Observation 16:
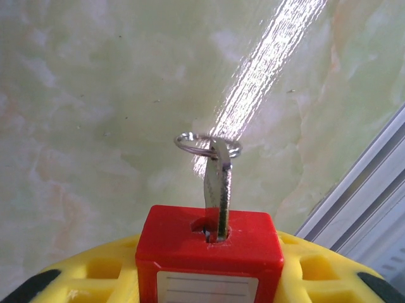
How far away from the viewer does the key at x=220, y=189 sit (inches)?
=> Approx. 2.5 inches.
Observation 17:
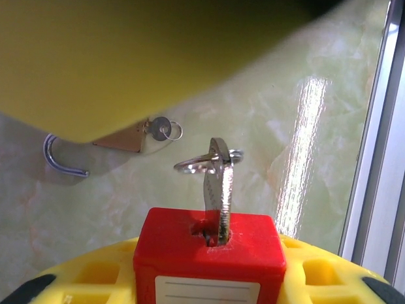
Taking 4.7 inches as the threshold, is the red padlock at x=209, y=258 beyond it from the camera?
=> No.
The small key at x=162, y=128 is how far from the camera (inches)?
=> Approx. 8.4 inches.
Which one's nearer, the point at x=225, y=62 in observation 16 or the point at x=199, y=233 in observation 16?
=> The point at x=199, y=233 in observation 16.
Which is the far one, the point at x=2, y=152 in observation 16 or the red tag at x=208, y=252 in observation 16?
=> The point at x=2, y=152 in observation 16.
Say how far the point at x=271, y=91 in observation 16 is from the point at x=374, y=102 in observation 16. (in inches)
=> Approx. 2.6 inches.
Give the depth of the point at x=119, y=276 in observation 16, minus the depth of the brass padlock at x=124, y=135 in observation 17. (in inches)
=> -5.6 inches.
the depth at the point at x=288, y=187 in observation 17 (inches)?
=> Approx. 8.5 inches.
